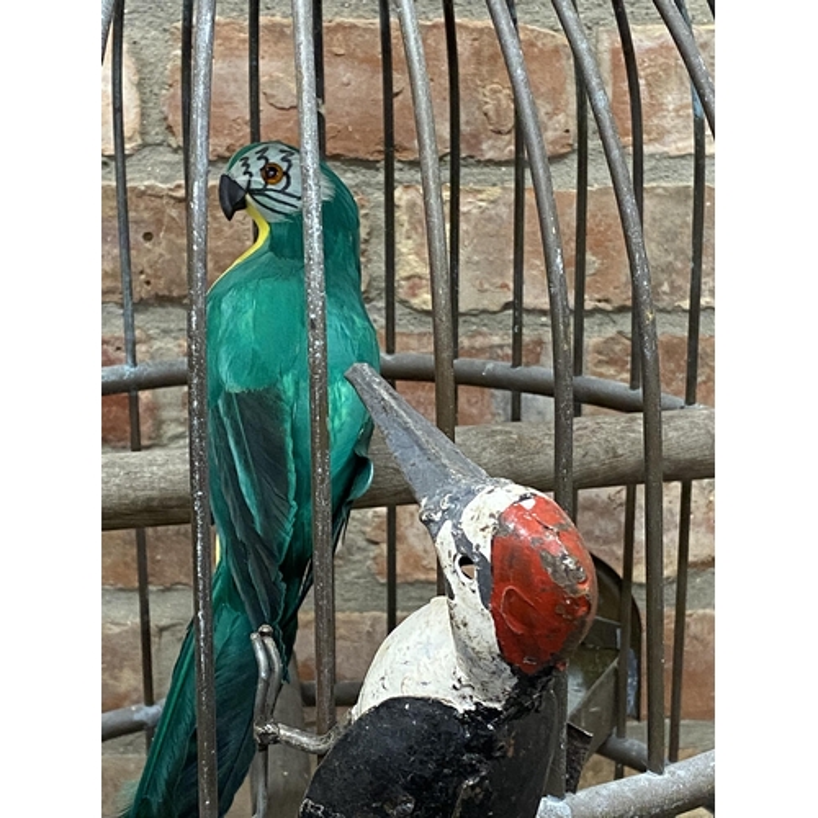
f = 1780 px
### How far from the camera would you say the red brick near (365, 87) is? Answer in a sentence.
The z-distance from the camera to the red brick near (365, 87) is 93.9 centimetres.

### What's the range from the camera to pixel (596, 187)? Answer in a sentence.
From where the picture was taken, pixel (596, 187) is about 96.3 centimetres away.

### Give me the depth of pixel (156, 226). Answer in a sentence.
The depth of pixel (156, 226) is 93.3 centimetres.

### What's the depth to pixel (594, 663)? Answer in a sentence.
From where the picture was taken, pixel (594, 663) is about 89.3 centimetres away.

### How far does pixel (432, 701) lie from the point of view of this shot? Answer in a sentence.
From the viewpoint of this photo, pixel (432, 701) is 54.3 centimetres away.

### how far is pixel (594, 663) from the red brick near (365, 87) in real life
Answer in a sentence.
The distance separating the red brick near (365, 87) and pixel (594, 663) is roughly 32.2 centimetres.

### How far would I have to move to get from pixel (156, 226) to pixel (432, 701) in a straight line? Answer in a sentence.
Pixel (156, 226) and pixel (432, 701) sit about 45.3 centimetres from each other.

